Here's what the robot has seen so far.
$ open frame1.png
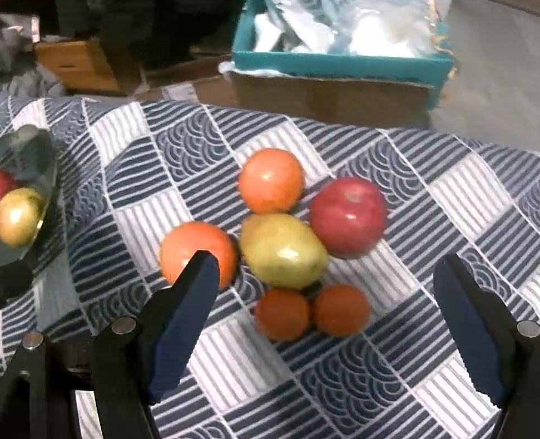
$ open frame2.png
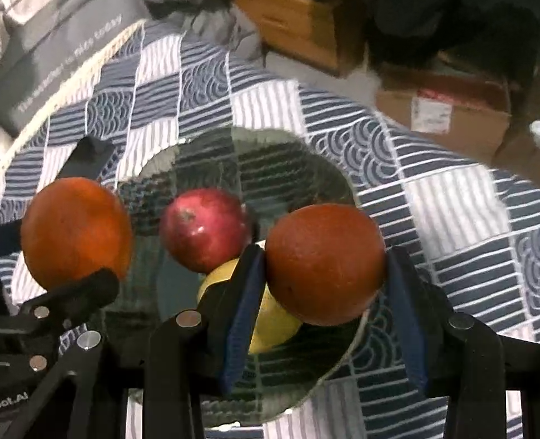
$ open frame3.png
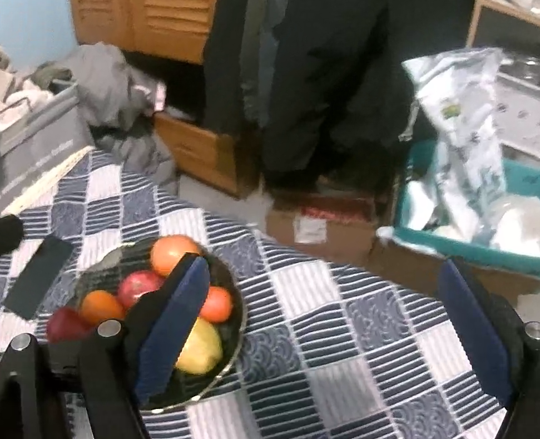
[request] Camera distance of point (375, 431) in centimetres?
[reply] 31.9
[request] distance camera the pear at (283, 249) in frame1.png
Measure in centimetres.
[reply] 26.5
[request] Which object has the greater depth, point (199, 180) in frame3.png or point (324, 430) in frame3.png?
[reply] point (199, 180) in frame3.png
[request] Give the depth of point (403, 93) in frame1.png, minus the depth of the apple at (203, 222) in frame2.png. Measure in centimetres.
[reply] 24.2
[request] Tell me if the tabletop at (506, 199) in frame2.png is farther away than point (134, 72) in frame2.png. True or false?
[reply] false
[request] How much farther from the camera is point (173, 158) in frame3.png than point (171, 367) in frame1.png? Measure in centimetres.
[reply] 99.1
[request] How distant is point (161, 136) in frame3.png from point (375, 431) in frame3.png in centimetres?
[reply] 99.9
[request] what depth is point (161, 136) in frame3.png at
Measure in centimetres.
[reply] 105.2
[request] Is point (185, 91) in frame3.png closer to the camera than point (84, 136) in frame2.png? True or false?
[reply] false
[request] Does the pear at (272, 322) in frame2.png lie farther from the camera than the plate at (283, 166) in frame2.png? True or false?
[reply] false
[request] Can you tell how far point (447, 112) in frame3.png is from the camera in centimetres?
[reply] 47.5
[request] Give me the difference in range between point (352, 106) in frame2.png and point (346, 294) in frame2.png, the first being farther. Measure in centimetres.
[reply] 19.7
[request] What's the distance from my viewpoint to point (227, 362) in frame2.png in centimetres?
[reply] 7.6
